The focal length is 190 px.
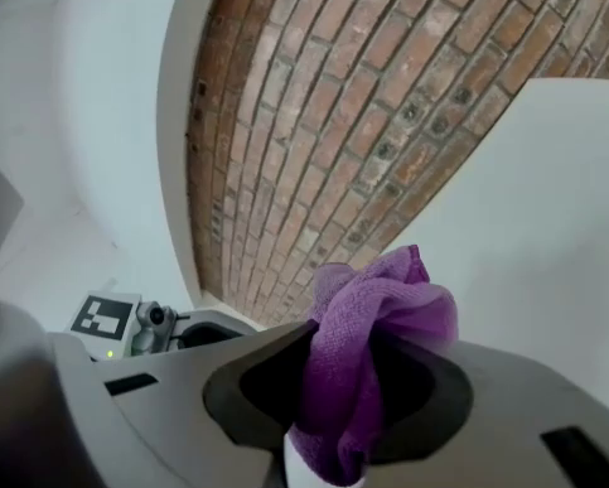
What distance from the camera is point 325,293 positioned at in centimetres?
11.6

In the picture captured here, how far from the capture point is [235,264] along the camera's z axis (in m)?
0.898

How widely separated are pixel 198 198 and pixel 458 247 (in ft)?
2.730

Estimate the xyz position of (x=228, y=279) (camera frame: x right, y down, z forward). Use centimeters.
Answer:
(-41.5, 19.4, 102.9)

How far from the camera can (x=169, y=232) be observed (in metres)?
0.670

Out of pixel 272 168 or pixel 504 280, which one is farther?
pixel 272 168

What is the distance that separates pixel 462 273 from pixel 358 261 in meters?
0.367

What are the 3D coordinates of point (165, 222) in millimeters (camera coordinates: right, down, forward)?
(-509, -69, 634)

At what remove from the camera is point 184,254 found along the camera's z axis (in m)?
0.855

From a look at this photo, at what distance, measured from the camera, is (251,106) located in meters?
0.404

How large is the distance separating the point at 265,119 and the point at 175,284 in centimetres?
105.9

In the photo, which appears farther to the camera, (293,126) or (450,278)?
(293,126)

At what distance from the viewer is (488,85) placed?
0.577 feet

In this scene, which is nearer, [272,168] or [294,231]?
[272,168]

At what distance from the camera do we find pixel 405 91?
26.0 cm

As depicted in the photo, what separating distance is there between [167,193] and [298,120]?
1.577ft

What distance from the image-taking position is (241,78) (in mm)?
366

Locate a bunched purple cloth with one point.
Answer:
[373, 307]
